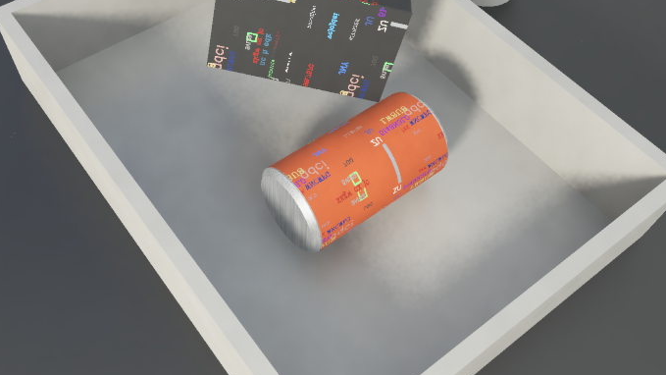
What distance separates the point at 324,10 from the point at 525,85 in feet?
0.555

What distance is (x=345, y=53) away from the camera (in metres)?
0.459

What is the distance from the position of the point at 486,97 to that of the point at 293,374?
27.1cm

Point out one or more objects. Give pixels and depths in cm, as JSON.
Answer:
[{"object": "can", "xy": [354, 170], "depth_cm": 44.0}, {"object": "box", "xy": [309, 16], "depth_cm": 43.9}]

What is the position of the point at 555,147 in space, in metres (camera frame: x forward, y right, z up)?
(0.517, 0.166, 0.030)

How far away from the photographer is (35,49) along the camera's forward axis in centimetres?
46.6

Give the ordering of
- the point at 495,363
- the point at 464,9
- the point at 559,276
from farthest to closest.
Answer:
the point at 464,9 > the point at 495,363 > the point at 559,276

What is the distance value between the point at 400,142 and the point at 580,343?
17.7cm

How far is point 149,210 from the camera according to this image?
40.1 centimetres

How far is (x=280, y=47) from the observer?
0.457 meters

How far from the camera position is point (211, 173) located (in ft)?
1.659

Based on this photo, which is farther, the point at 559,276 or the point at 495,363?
the point at 495,363

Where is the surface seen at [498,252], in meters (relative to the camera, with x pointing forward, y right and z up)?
(0.487, 0.117, -0.046)

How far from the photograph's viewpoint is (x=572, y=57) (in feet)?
1.984

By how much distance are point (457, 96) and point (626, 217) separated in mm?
186

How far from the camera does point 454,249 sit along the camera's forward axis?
0.485 metres

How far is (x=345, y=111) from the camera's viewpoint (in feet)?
1.800

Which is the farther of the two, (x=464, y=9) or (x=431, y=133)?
(x=464, y=9)
